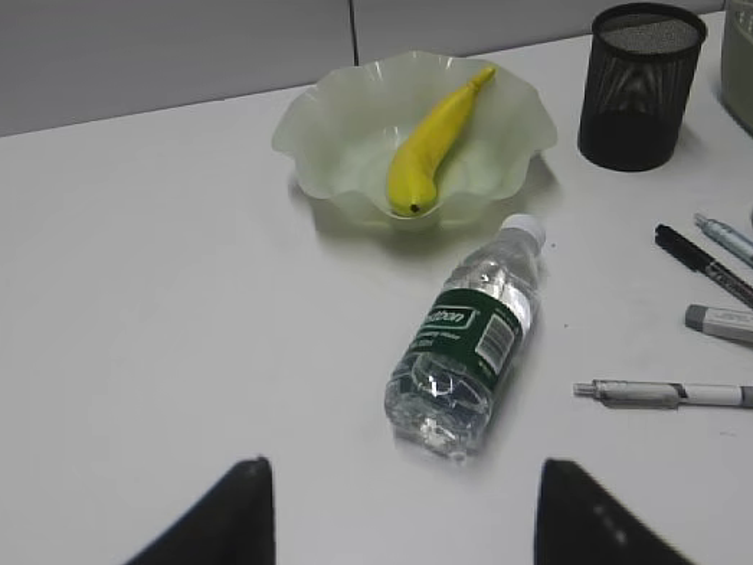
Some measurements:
Prompt: how far forward along the gripper's axis is the banana relative to the finger tips
Response: 0.418 m

Prompt: How far laterally do the gripper fingers have to travel to be aligned with the black pen near (697, 260)?
Response: Right 0.207 m

Prompt: What forward distance along the tool axis separates the fingertips from the white-and-grey click pen near (614, 392)?
Response: 0.275 m

Prompt: Depth estimate for the black pen near (697, 260), please.
Response: 0.485 m

Prompt: How far must I translate sideways so my jaws align with the banana?
Response: Right 0.016 m

Prompt: The bottle: nearer than 0.2 m to the end effector's fingertips?
Response: No

Prompt: The white-and-grey click pen near (614, 392) on the left side of the tool?
Response: No

